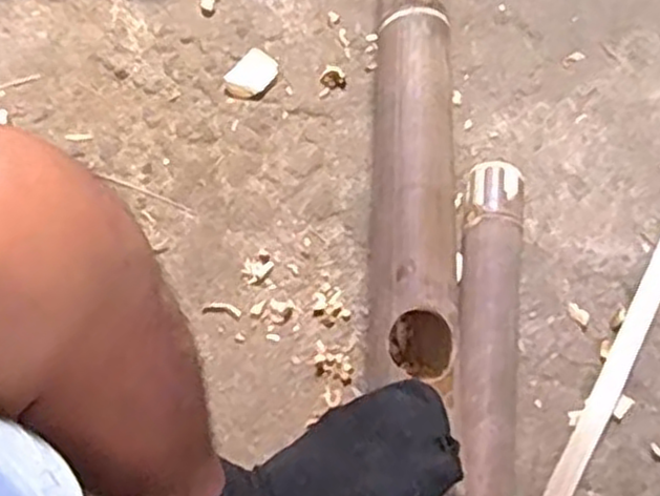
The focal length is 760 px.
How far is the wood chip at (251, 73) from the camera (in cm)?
87.4
